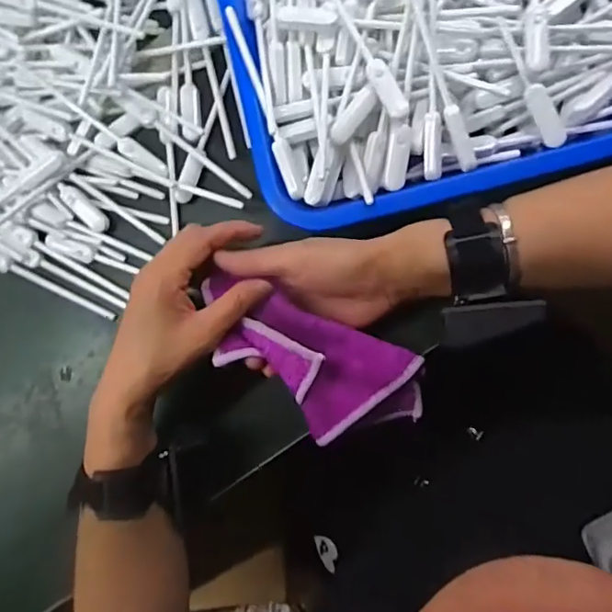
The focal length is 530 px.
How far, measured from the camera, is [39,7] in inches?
16.84

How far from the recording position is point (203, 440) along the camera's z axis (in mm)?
383

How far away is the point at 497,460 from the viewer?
1.302 feet

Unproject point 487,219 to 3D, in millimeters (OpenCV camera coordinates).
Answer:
(121, -58, 354)

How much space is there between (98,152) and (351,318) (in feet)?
0.80

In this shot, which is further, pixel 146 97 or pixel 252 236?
pixel 146 97

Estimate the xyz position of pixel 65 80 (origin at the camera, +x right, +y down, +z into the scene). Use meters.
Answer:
(-0.192, -0.181, 0.426)

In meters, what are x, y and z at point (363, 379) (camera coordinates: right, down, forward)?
(0.042, 0.053, 0.386)

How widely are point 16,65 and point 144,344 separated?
26.6 cm

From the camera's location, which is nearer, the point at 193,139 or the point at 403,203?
the point at 403,203

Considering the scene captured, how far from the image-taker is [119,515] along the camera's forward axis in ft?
1.22

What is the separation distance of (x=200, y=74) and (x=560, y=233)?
0.992 feet

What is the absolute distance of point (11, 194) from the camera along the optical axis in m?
0.43

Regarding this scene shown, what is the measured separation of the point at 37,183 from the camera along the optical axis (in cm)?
42.9

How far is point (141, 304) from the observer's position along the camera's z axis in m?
0.35

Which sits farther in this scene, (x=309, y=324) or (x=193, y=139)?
(x=193, y=139)

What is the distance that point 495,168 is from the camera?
363mm

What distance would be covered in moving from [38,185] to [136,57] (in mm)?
131

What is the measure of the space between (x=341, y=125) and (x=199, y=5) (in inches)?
6.86

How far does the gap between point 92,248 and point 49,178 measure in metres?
0.06

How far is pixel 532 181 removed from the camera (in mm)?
360
